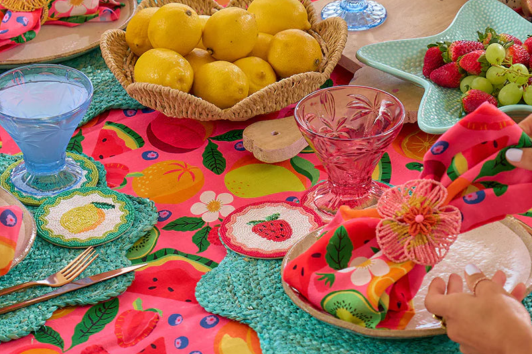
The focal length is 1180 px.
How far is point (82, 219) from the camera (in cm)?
133.7
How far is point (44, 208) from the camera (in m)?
1.35
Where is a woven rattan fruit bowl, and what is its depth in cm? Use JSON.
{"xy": [256, 100], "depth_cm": 142.3}
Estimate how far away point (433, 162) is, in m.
1.22
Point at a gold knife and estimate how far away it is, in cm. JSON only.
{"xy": [47, 295], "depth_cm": 124.1}
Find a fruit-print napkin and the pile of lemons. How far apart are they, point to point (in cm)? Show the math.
Fruit-print napkin: at (416, 223), depth ≈ 116.4 cm
Pile of lemons: at (223, 47), depth ≈ 147.7 cm
Difference across the image ≈ 29.0 cm
Depth difference = 147.7 − 116.4 = 31.3 cm
Straight-line distance = √(difference across the image² + depth difference²) = √(29.0² + 31.3²) = 42.7 cm
